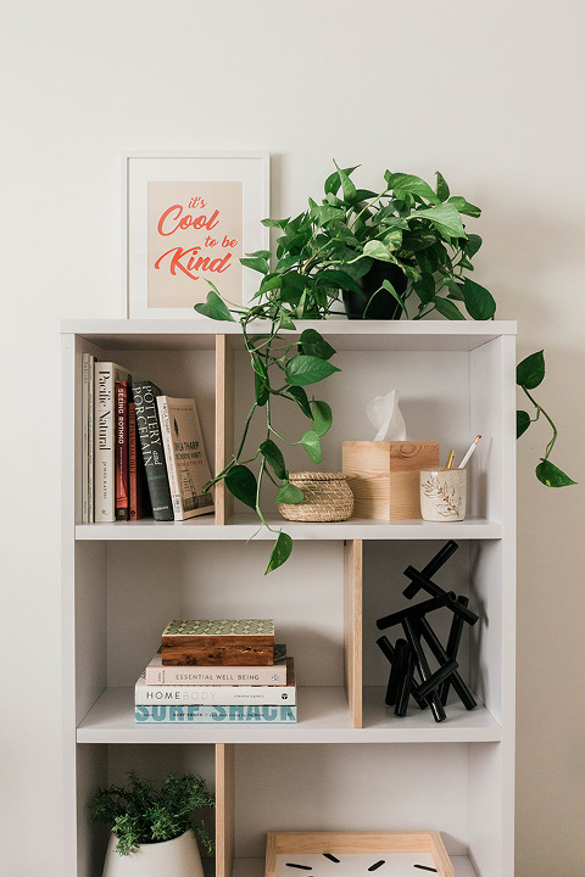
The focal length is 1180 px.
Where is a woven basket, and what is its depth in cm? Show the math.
Pixel: (319, 497)
Endpoints: (277, 503), (352, 493)
Span in the image = √((352 − 277)² + (503 − 493)²) = 76 px
Actual span ≈ 13.6 cm
Distance from the camera = focal length × actual span / span in the image = 1180 × 13.6 / 76 = 211.2 cm
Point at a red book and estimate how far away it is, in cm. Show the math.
Pixel: (121, 450)
Endpoints: (121, 381), (122, 519)
Span in the image = √((122 − 121)² + (519 − 381)²) = 138 px
Actual span ≈ 24.8 cm
Distance from the camera = focal length × actual span / span in the image = 1180 × 24.8 / 138 = 212.1 cm
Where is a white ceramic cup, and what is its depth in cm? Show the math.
Pixel: (443, 495)
Endpoints: (443, 520), (444, 469)
Span in the image = √((444 − 443)² + (520 − 469)²) = 51 px
Actual span ≈ 9.1 cm
Distance from the camera = focal length × actual span / span in the image = 1180 × 9.1 / 51 = 210.5 cm
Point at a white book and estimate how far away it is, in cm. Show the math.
Pixel: (87, 437)
Endpoints: (87, 523), (88, 353)
Span in the image = √((88 − 87)² + (523 − 353)²) = 170 px
Actual span ≈ 30.1 cm
Distance from the camera = focal length × actual span / span in the image = 1180 × 30.1 / 170 = 208.9 cm
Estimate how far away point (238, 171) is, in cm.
229.8
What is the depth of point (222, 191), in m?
2.297
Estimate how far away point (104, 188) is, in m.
2.321
